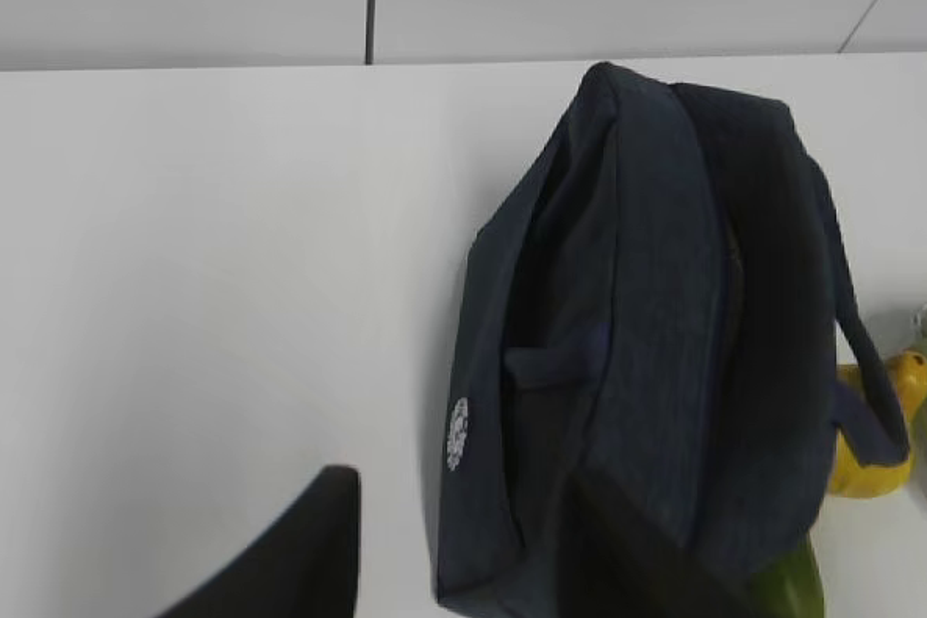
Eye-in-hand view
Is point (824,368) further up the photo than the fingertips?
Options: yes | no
yes
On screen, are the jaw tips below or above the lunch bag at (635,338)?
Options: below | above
below
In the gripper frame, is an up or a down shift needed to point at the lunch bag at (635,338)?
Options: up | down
down
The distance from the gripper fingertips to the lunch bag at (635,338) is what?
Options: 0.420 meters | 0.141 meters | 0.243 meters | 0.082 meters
0.141 meters
